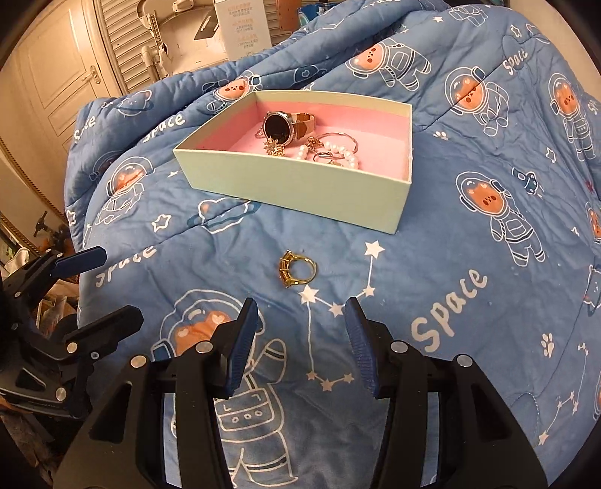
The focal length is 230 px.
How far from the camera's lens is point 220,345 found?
0.079m

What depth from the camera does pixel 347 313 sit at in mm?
117

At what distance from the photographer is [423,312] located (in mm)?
123

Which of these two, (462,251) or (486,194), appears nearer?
(462,251)

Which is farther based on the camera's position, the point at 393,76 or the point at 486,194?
the point at 393,76

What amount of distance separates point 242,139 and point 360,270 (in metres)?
0.218

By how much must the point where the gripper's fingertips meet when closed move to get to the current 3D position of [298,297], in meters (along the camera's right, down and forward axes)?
(-0.002, -0.002, 0.012)

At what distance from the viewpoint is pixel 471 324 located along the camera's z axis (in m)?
0.111

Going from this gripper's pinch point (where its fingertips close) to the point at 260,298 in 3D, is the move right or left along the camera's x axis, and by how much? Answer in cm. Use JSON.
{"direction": "left", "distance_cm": 2.6}

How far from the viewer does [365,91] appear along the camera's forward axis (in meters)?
0.259

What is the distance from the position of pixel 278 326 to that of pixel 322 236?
0.071 metres

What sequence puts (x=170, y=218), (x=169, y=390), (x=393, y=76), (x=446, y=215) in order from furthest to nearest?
(x=393, y=76)
(x=170, y=218)
(x=446, y=215)
(x=169, y=390)

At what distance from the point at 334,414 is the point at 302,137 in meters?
0.245

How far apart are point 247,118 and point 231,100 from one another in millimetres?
53

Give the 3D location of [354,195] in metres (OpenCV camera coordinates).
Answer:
(0.035, -0.031, 0.146)

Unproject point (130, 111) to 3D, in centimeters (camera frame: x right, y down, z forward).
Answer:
(-24.4, -18.8, 22.5)

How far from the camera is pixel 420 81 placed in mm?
219

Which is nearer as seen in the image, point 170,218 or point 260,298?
point 260,298

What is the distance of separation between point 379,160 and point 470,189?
0.100 metres

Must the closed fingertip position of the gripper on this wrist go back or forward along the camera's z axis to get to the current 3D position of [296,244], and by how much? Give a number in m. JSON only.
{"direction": "forward", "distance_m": 0.036}

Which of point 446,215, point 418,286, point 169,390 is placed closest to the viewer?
point 169,390

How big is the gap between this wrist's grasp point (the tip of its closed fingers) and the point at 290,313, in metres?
0.010

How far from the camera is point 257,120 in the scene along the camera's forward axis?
0.932ft

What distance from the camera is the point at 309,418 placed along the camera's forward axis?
9.5 centimetres

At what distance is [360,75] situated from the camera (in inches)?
9.61

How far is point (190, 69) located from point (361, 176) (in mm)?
1188

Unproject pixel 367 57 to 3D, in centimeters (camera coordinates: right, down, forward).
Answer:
(9.1, -24.8, 22.6)
